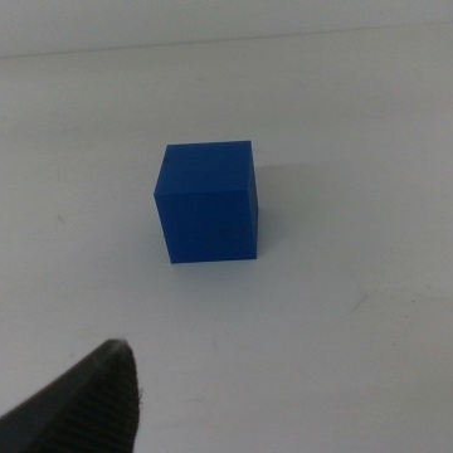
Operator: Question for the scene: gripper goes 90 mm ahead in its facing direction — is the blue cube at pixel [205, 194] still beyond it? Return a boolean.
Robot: True
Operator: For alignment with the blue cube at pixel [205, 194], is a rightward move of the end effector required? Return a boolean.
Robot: False
